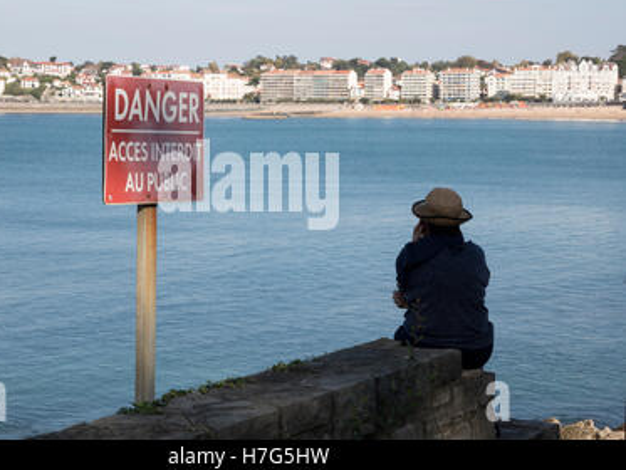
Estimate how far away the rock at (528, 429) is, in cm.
629.5
